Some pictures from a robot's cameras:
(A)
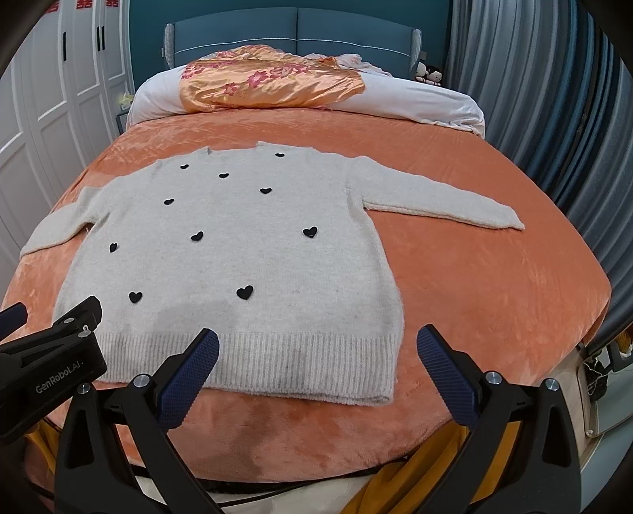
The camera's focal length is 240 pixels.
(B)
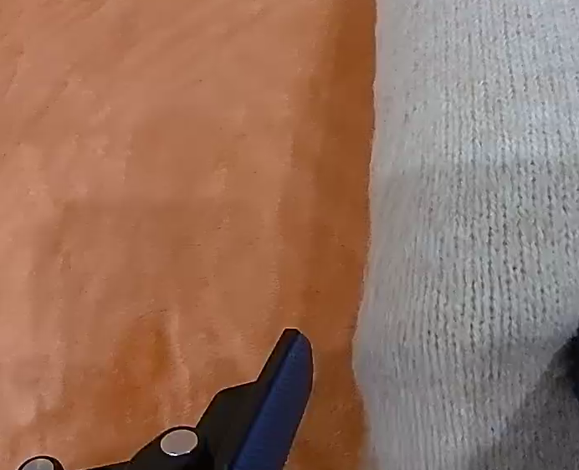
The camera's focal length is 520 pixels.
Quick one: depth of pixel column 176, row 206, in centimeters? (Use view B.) Approximately 20.0 cm
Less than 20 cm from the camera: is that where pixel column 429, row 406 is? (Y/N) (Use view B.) Y
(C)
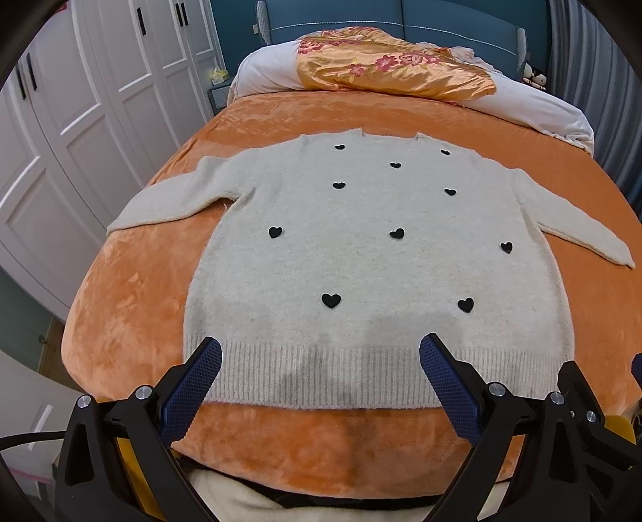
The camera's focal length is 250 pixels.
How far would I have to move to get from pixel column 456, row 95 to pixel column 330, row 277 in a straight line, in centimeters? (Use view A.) Approximately 123.9 cm
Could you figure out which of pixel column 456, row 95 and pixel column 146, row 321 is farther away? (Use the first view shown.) Pixel column 456, row 95
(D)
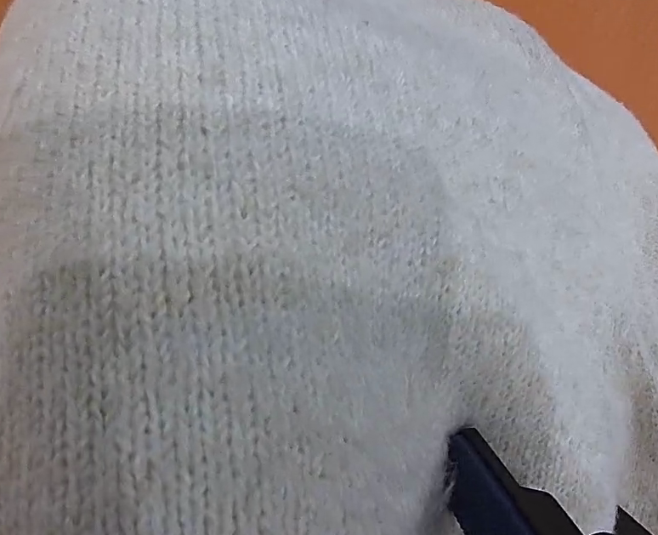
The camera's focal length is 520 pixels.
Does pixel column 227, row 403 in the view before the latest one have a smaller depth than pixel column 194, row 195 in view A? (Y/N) Y
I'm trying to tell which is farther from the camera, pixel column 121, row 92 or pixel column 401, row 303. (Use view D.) Pixel column 401, row 303
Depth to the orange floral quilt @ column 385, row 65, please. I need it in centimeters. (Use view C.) Approximately 64.6 cm
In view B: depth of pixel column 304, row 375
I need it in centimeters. Approximately 11.5 cm
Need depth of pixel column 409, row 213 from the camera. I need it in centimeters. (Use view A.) Approximately 40.1 cm
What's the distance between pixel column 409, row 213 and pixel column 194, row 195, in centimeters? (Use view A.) Approximately 38.8 cm
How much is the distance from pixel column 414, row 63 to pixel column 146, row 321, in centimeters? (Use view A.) Approximately 218.1 cm
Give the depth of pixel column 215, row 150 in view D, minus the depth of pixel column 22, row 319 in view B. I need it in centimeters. -10.7 cm
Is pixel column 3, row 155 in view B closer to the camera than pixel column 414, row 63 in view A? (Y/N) Y
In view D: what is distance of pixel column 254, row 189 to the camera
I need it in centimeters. Approximately 9.0 cm
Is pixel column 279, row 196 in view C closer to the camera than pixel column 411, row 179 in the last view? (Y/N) N
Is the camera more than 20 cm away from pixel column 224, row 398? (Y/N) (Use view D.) N
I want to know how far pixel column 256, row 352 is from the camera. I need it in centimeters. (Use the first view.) Approximately 22.6 cm
